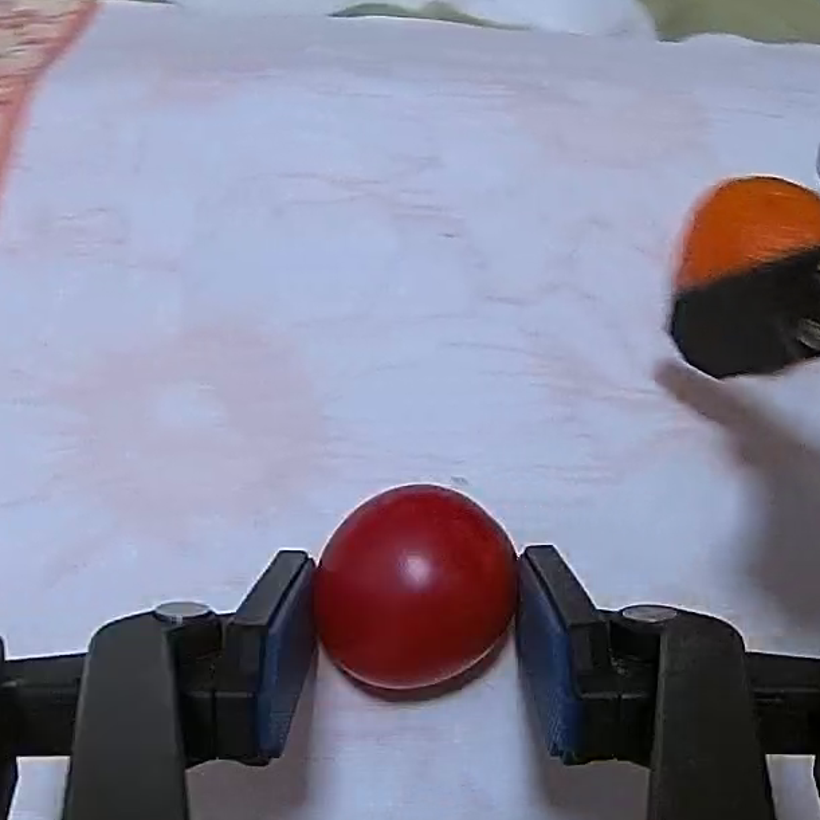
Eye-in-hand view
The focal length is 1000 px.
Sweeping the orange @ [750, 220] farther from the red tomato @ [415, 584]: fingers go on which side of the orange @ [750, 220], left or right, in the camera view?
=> left
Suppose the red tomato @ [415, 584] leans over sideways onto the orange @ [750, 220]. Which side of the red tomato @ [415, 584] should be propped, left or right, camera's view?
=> right
